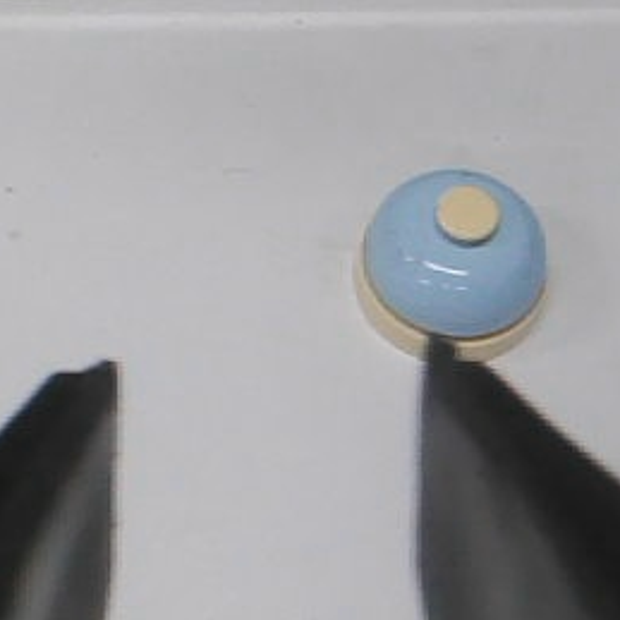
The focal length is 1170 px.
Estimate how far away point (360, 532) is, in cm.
35.0
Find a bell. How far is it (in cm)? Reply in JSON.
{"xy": [456, 264], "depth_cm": 36.6}
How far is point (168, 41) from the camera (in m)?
0.46
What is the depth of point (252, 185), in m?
0.42
